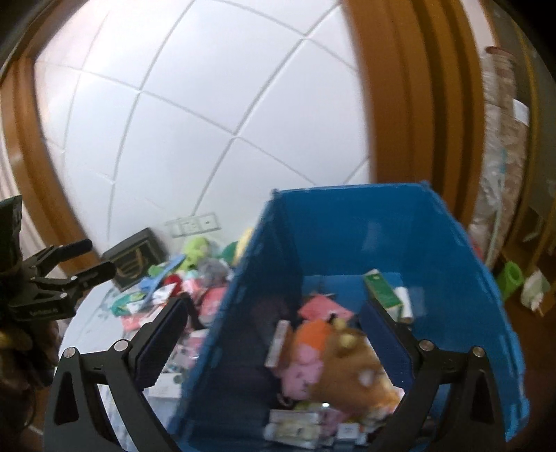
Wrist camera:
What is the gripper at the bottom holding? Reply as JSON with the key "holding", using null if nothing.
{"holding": null}
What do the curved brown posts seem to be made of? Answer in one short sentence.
They seem to be made of wood.
Find the depth of the spot near (381, 289). Answer in cm.
49.2
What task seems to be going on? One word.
Sorting
